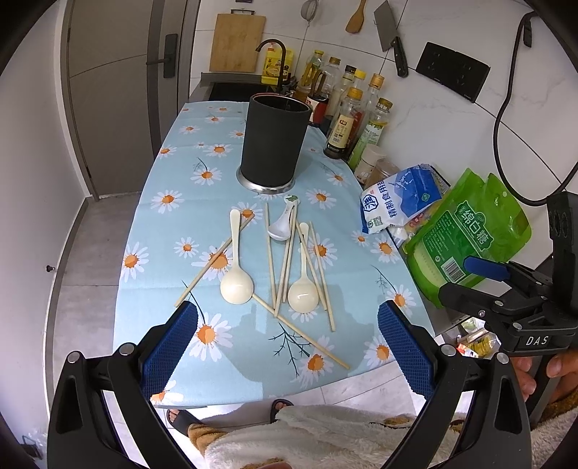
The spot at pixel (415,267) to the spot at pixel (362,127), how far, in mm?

My estimate is 370 mm.

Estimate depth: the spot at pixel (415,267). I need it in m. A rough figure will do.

About 0.36 m from the camera.

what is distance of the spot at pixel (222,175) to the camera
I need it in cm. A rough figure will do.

That's 42 cm.

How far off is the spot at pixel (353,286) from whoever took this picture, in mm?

Depth: 327 mm.

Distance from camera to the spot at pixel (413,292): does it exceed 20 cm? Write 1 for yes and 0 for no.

1

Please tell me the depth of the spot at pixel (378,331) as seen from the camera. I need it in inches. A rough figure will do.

I'd estimate 11 in.

